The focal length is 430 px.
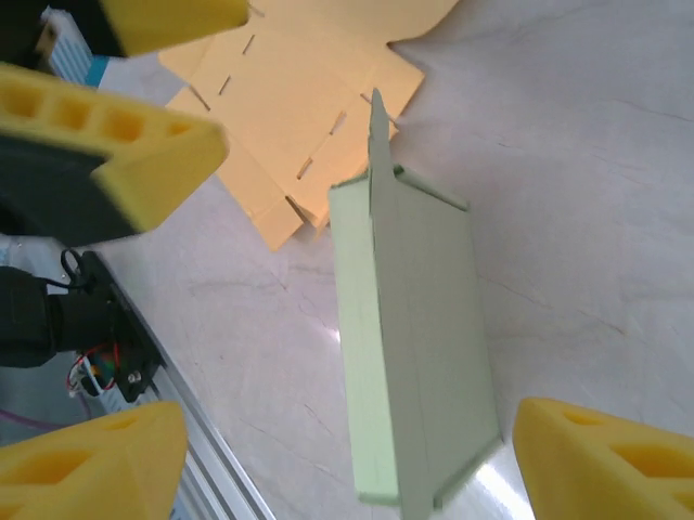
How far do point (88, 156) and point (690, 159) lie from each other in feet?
0.87

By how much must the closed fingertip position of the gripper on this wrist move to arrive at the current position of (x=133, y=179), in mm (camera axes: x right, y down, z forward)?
(-59, -58, 24)

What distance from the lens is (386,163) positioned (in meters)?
0.18

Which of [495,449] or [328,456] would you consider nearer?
[495,449]

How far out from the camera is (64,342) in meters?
0.43

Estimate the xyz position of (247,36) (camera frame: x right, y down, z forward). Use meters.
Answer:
(-0.089, -0.214, 0.401)

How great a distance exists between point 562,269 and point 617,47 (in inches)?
5.02

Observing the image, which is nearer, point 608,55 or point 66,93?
point 66,93

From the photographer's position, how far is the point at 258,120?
15.16 inches

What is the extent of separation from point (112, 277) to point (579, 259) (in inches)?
19.26

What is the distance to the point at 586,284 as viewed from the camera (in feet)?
0.78

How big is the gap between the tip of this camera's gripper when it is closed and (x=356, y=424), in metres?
0.11

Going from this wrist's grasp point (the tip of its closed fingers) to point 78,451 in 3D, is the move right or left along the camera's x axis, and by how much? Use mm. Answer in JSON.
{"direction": "left", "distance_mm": 46}

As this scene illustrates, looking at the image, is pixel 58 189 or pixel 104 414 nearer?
pixel 58 189

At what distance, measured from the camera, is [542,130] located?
0.25 metres

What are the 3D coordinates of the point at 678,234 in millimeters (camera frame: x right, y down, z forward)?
(172, -14, 215)

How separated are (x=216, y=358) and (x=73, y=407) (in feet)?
0.92

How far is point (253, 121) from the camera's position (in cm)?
38.9

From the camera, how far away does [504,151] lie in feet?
0.87

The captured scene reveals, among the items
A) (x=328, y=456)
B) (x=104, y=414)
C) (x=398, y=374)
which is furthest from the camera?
(x=104, y=414)

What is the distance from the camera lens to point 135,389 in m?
0.45

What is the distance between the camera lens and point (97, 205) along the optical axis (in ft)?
0.40

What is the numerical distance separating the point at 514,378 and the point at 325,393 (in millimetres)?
140

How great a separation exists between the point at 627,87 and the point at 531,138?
0.174 feet

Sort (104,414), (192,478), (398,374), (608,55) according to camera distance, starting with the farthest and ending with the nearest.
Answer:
(104,414)
(192,478)
(608,55)
(398,374)

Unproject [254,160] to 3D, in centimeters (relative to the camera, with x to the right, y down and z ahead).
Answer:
(-7.9, -9.1, 38.4)

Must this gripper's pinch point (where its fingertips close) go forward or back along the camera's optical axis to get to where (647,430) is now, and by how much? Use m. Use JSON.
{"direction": "back", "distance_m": 0.020}
